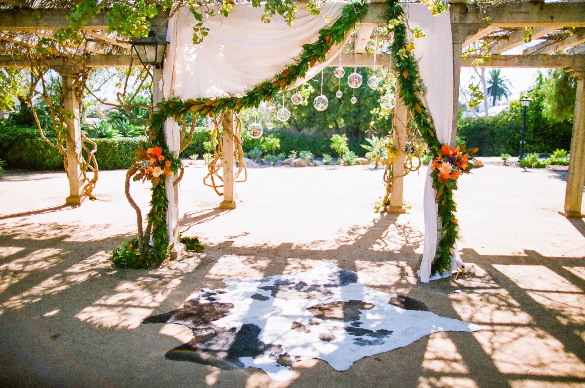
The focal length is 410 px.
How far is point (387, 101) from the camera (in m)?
5.77
